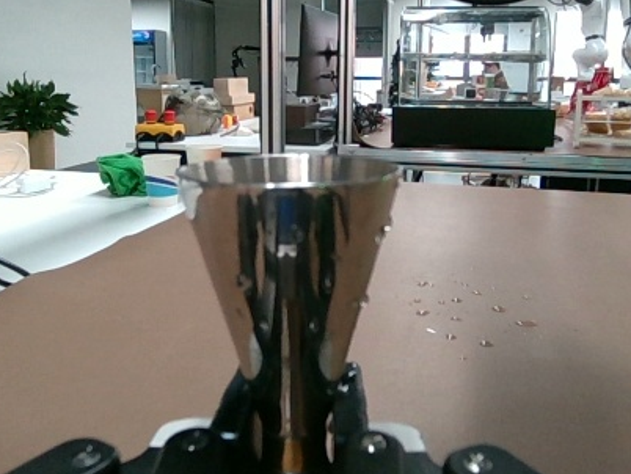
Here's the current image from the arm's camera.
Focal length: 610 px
What's the camera's distance to the spot at pixel x=394, y=457? Reply in plain English.
=> Looks like 118 millimeters.
Say how much deeper the spot at pixel x=14, y=179 sits than the spot at pixel x=499, y=396. Reply in plain English.
=> The spot at pixel x=14, y=179 is 857 millimeters farther back.
How far away does the spot at pixel x=528, y=391 sit from the point where this was shot? Reply in plain English.
=> I'd say 434 millimeters.
Based on this photo, what's the distance between the spot at pixel x=14, y=179 and the spot at pixel x=394, y=457? Reply in plain English.
=> Roughly 1342 millimeters.
Which of the spot at pixel x=532, y=393 and the spot at pixel x=573, y=231 is the camera farther from? Reply in plain English.
=> My answer is the spot at pixel x=573, y=231.
Estimate the distance between the camera and the spot at pixel x=537, y=211. Reply in plain English.
=> About 989 millimeters from the camera.
What is the true 3D distance from the spot at pixel x=573, y=231 to the spot at pixel x=537, y=211? Reply in plain English.
=> About 130 millimeters.
how far between the spot at pixel x=532, y=393 and the spot at pixel x=528, y=391
Reply in plain English.
=> That's roughly 4 millimeters.
